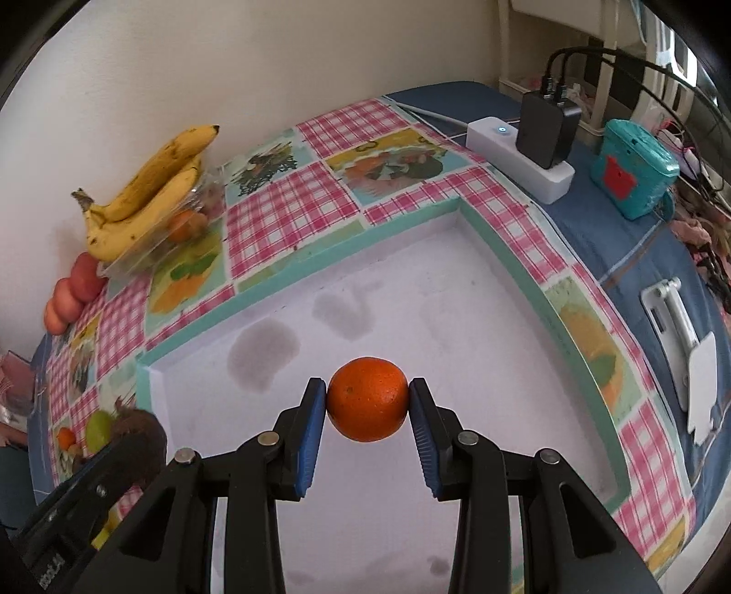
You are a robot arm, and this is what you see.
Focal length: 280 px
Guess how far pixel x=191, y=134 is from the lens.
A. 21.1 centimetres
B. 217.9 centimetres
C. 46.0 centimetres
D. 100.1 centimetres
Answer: A. 21.1 centimetres
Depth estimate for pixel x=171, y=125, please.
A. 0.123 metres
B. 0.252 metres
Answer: B. 0.252 metres
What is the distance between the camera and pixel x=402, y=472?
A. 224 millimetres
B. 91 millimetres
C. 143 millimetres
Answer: C. 143 millimetres
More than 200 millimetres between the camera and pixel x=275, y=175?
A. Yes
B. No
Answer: A. Yes
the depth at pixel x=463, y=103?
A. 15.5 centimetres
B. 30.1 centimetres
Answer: B. 30.1 centimetres
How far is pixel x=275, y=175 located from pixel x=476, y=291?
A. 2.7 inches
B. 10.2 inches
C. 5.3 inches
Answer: B. 10.2 inches
